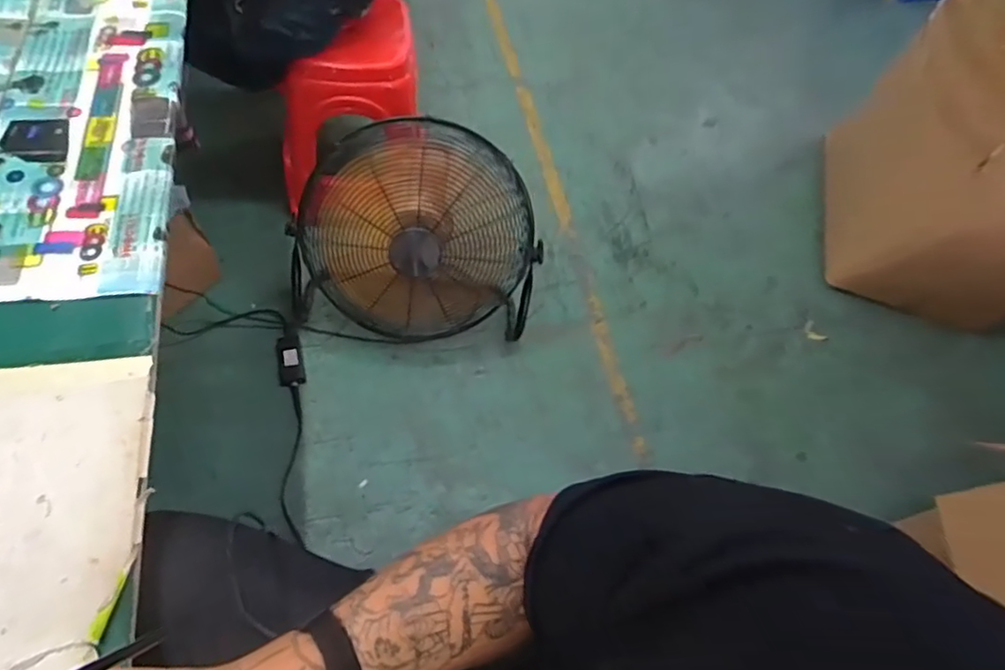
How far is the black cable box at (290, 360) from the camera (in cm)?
144.2
